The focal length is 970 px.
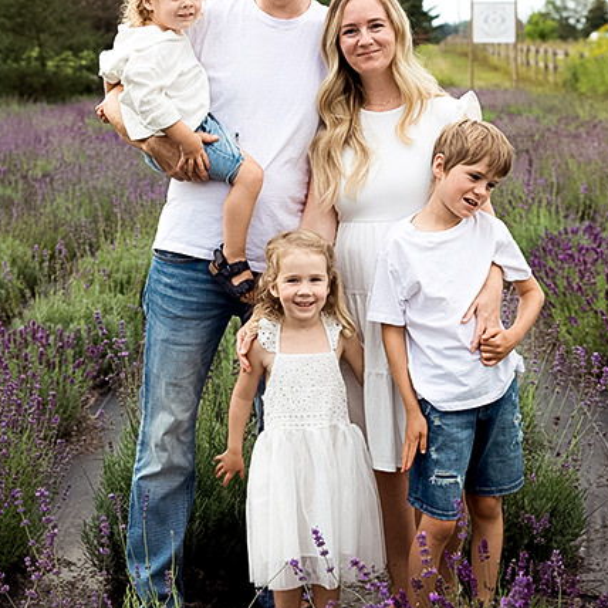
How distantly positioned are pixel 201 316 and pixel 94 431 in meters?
2.04

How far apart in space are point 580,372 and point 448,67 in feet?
131

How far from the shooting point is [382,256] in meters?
2.67

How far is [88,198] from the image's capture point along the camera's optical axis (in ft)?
28.1

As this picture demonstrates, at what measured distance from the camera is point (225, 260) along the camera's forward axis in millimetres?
2729

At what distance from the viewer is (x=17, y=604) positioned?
3183 mm

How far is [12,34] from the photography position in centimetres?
2670

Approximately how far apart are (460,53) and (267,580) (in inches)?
2283

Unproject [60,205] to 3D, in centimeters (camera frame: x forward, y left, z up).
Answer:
(806, 204, 82)

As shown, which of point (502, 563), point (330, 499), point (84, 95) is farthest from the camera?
point (84, 95)

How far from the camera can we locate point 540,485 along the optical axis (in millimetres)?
3271

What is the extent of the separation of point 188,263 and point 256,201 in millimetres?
266

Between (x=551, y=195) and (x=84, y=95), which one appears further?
(x=84, y=95)

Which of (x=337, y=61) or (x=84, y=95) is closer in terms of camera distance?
(x=337, y=61)

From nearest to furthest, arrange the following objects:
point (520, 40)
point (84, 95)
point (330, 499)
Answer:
1. point (330, 499)
2. point (84, 95)
3. point (520, 40)

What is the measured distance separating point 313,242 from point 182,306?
437 mm

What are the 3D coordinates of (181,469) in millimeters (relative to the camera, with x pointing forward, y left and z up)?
(2874, 362, -487)

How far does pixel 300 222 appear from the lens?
290 cm

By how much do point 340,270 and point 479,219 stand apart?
444 millimetres

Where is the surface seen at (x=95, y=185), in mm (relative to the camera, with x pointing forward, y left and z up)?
(8853, 1912, 1090)

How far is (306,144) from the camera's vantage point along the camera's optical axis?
2.86m

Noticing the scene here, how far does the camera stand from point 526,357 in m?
5.06

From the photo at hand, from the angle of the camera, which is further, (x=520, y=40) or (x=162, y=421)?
(x=520, y=40)
